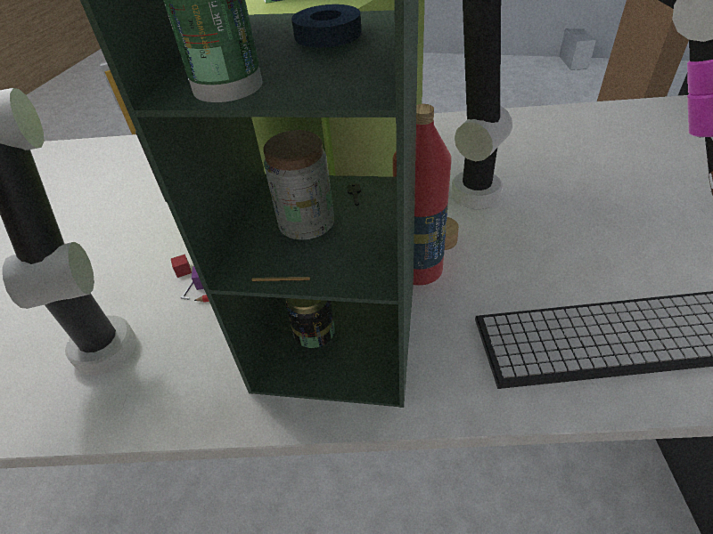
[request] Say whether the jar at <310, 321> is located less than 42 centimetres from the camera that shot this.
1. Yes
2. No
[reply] 2
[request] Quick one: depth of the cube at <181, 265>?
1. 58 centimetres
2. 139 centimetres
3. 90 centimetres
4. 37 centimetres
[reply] 3
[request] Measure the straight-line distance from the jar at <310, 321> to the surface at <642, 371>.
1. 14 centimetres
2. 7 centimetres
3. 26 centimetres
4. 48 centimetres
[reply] 4
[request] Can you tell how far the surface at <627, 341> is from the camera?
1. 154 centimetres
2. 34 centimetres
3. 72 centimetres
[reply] 3
